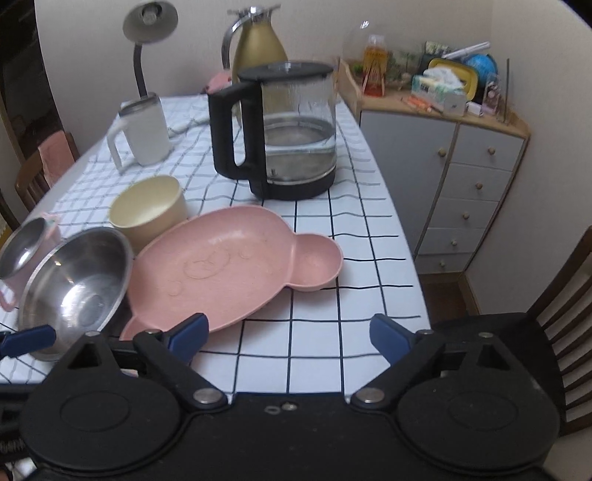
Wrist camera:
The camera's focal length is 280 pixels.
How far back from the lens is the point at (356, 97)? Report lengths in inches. ~23.3 in
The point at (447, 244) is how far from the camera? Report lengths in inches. ~37.0 in
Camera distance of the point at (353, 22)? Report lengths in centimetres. ~64.7 cm
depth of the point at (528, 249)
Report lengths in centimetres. ~65.5 cm
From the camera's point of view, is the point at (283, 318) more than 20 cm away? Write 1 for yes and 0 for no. 1
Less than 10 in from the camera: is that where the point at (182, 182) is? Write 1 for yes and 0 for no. 0
